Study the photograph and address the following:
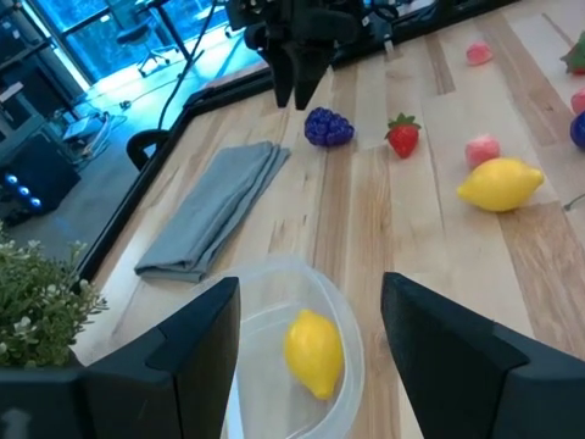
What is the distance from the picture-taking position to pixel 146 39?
4.599 metres

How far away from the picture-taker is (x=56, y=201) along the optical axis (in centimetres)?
318.9

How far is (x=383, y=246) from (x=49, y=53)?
15.571ft

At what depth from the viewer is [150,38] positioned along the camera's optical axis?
4.595 m

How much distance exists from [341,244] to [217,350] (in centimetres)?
32.0

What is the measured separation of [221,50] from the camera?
3.899 meters

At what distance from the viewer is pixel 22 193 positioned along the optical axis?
3.005 meters

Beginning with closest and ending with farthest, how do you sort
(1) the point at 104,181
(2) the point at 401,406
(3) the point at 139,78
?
(2) the point at 401,406 < (1) the point at 104,181 < (3) the point at 139,78

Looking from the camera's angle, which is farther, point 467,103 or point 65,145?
point 65,145

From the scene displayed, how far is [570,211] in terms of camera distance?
0.322 m

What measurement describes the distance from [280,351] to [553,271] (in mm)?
213

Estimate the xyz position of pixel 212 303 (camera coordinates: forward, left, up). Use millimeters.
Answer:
(85, 17, -18)

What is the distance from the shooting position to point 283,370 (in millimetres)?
312

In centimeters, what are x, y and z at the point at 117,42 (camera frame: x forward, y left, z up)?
(455.6, 206.9, 209.7)

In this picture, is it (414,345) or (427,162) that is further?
(427,162)

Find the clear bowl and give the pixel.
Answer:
(280, 306)

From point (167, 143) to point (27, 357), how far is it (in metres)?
0.554

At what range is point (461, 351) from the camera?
0.227ft
